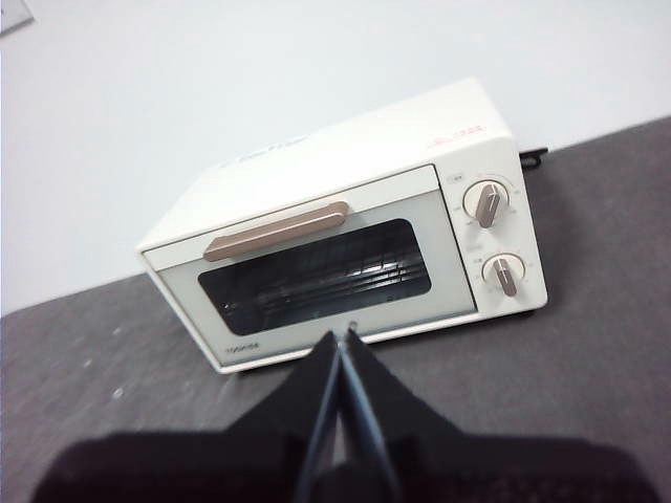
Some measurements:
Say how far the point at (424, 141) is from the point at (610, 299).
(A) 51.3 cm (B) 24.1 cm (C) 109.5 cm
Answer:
(B)
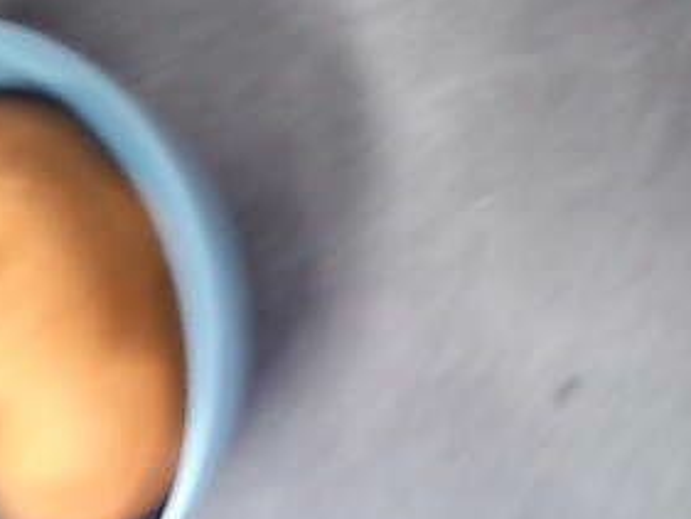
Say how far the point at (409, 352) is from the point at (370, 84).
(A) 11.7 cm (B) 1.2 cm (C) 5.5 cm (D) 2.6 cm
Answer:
(C)
